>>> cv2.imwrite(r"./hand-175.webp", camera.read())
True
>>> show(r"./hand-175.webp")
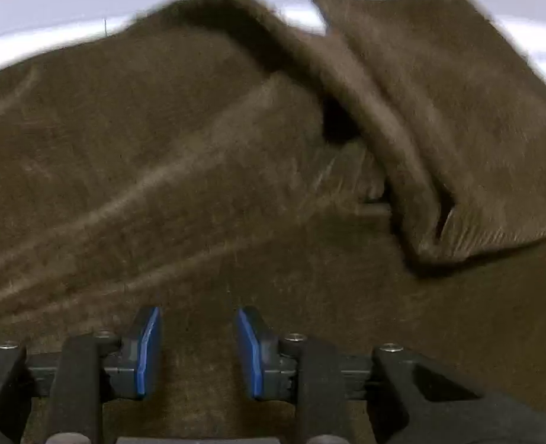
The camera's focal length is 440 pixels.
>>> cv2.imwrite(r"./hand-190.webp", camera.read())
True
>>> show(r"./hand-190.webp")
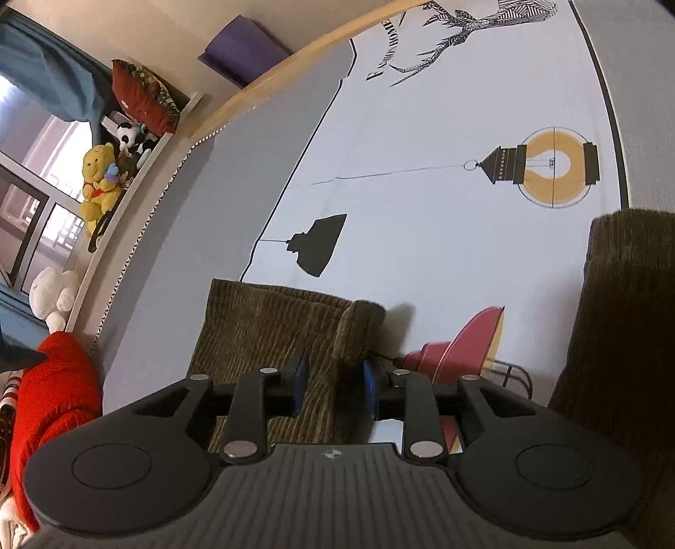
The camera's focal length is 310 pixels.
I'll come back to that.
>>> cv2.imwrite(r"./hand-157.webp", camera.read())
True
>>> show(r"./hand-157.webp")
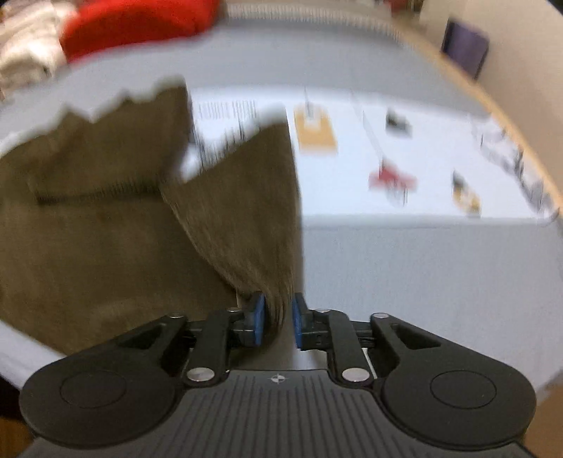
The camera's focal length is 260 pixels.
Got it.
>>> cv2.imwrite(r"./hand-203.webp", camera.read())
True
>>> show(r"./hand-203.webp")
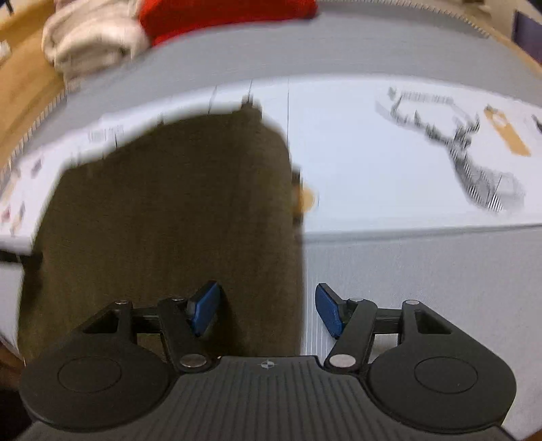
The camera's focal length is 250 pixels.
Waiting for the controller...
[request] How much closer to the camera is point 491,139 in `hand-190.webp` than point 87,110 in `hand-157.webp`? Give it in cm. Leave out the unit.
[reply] 24.6
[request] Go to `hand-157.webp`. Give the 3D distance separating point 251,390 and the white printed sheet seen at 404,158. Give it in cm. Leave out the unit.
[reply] 40.6
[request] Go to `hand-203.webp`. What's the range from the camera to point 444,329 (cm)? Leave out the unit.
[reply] 7.0
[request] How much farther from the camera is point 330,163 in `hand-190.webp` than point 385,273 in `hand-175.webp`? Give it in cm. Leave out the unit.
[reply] 5.3
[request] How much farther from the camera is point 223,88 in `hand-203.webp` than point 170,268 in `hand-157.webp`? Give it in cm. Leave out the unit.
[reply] 21.8
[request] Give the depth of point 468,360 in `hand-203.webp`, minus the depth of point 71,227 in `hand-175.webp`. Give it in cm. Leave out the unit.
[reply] -17.3
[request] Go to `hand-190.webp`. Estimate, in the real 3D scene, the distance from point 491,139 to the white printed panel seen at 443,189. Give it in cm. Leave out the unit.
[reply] 5.5
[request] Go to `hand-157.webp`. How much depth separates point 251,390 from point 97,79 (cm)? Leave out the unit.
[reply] 47.2
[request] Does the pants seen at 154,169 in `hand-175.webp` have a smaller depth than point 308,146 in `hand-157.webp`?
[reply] yep
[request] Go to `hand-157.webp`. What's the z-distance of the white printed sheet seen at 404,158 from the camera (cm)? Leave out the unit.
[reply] 36.7
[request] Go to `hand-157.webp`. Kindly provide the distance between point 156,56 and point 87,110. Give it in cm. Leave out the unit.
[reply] 31.5
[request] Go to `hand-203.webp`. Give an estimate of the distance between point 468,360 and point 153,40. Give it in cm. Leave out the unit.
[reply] 105.1
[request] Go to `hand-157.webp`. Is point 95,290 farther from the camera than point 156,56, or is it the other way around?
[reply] point 156,56
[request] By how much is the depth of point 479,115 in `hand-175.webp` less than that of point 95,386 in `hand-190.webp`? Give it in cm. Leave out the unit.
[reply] 30.3
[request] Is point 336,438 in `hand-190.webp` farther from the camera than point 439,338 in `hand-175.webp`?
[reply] nope
